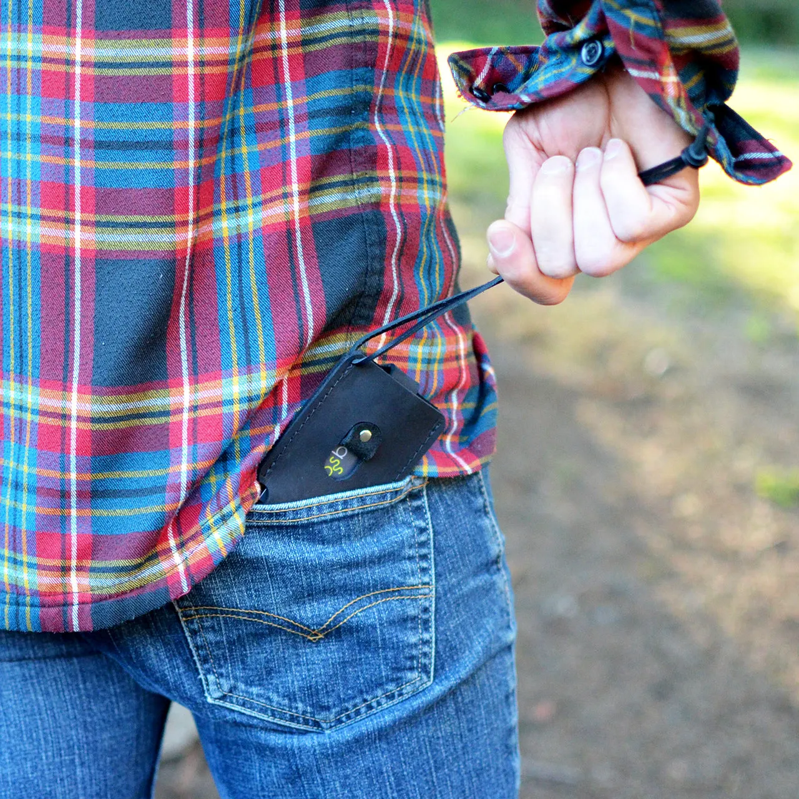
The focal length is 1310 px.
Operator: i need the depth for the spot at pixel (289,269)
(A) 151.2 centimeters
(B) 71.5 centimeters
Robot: (B)
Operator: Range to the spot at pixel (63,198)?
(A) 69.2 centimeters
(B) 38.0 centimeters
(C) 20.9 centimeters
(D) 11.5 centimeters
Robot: (A)
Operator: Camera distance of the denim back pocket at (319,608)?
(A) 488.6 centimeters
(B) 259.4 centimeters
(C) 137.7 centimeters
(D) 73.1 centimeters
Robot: (D)
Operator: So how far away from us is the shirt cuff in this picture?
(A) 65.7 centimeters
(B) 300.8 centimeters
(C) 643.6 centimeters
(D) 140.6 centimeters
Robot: (A)
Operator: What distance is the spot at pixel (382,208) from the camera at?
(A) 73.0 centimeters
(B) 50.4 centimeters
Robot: (A)
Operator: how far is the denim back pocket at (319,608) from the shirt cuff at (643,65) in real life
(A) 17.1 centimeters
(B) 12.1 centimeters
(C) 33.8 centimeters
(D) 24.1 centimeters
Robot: (C)
